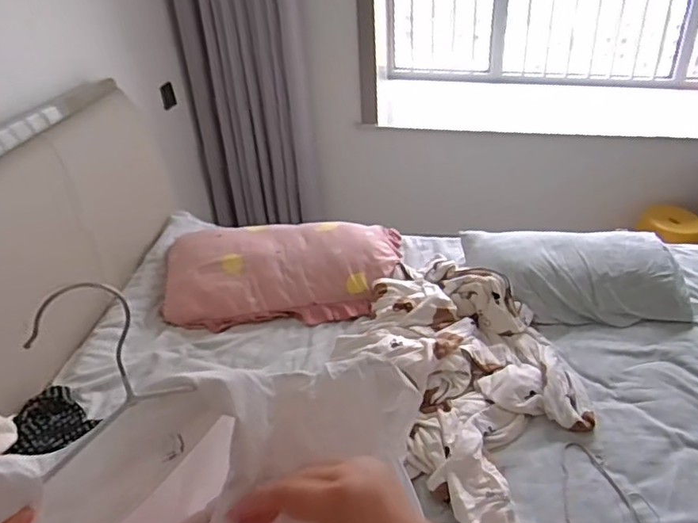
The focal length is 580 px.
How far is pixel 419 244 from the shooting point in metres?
2.04

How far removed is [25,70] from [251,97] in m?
0.85

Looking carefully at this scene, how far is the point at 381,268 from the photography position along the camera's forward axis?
1763 mm

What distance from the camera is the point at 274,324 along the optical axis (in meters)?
1.71

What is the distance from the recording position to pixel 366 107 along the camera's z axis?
276.4cm

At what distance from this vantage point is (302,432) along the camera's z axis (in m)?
0.43

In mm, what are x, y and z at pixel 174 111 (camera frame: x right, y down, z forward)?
(-740, -652, 2733)

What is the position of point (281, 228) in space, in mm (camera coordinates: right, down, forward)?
(-203, -101, 1898)

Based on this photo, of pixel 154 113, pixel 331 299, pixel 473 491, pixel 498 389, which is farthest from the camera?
pixel 154 113

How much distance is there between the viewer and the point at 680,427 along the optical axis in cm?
126.4

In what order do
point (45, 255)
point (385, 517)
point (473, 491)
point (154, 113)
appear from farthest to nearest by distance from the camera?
point (154, 113), point (45, 255), point (473, 491), point (385, 517)

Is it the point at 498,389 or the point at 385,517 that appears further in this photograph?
the point at 498,389

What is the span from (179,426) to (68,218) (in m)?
1.34

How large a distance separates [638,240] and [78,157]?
5.462 feet

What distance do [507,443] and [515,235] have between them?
0.78m

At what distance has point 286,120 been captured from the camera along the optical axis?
2.71 meters

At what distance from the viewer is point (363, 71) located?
8.803 feet

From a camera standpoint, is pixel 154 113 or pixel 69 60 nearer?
pixel 69 60

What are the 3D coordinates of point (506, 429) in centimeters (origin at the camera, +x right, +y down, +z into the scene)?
(35.6, 38.1, 126.1)

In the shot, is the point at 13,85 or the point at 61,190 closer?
the point at 61,190

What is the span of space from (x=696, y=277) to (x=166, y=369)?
63.28 inches

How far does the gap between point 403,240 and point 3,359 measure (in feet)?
3.82

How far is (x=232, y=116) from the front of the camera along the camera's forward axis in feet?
9.01
